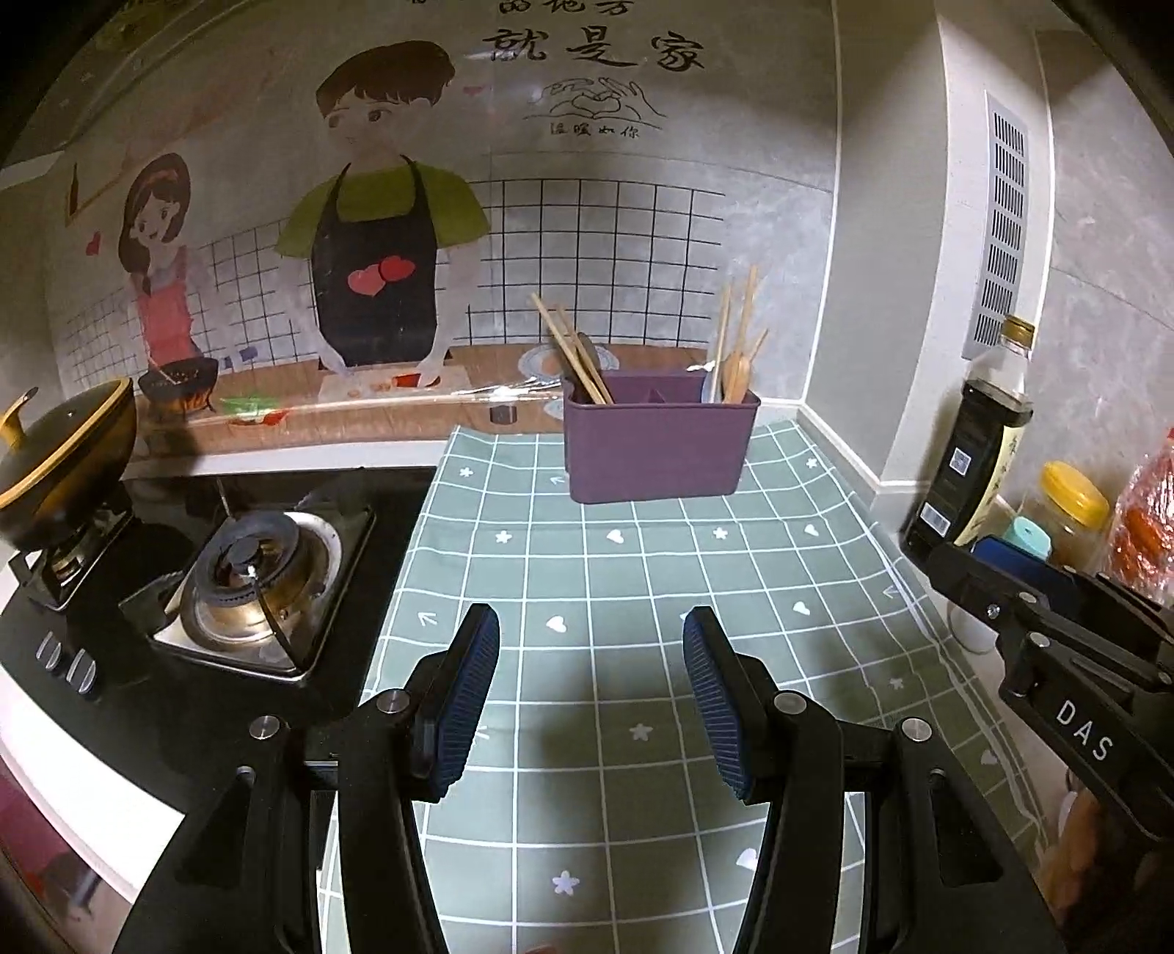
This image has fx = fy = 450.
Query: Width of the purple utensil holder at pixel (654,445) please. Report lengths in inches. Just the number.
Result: 7.1
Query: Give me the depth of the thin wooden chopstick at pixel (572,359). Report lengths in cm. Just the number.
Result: 42.7
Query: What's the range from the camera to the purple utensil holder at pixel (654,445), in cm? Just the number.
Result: 41.7
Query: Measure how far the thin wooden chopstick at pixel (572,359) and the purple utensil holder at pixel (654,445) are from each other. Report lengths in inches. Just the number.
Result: 4.6
